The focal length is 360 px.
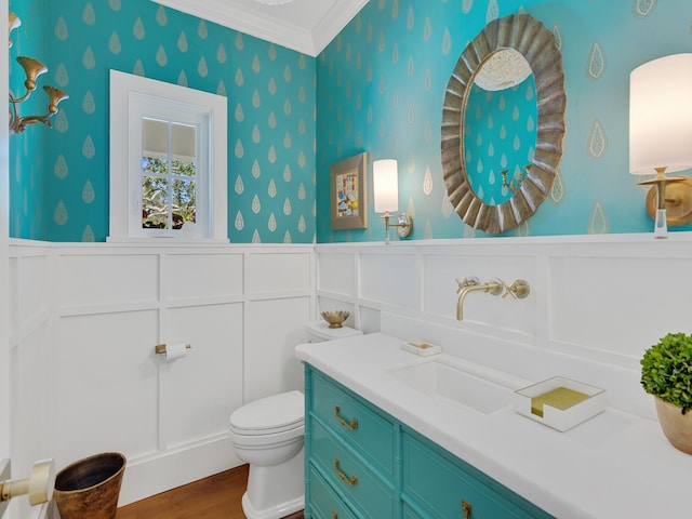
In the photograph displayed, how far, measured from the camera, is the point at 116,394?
6.32 feet

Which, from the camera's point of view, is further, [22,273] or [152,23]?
[152,23]

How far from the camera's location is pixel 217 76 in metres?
2.25

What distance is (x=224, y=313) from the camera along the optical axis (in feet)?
7.39

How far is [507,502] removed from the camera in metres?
0.76

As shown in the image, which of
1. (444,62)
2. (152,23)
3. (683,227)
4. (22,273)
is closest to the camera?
(683,227)

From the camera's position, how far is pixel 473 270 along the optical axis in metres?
1.45

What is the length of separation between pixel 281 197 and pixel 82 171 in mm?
1120

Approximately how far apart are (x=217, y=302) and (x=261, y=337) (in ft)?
1.25

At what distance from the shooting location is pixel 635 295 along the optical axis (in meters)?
1.00

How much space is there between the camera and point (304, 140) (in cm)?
259

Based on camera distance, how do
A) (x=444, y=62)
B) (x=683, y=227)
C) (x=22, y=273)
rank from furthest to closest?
(x=444, y=62), (x=22, y=273), (x=683, y=227)

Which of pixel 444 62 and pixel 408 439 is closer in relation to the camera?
pixel 408 439

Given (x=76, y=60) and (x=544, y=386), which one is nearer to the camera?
(x=544, y=386)

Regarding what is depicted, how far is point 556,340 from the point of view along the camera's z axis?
117 cm

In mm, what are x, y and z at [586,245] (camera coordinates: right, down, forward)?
(731, -41, 1085)

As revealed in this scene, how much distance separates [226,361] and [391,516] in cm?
149

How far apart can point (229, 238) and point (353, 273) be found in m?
0.82

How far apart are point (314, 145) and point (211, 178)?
80 centimetres

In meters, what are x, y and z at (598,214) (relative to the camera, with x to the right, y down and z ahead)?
(0.77, -0.14, 1.08)

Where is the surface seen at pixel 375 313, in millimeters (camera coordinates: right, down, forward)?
(167, 301, 2008)

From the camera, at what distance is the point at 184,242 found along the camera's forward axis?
2.11 m

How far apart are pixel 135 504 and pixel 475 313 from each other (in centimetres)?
204
